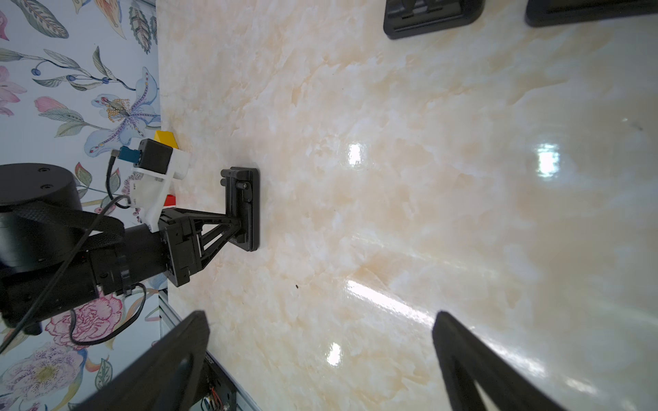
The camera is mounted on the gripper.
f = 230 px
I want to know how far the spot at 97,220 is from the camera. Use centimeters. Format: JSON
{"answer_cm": 18.9}

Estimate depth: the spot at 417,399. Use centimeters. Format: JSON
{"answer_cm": 20.5}

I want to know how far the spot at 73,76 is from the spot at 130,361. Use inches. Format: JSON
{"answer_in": 27.0}

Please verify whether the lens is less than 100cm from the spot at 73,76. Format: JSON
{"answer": true}

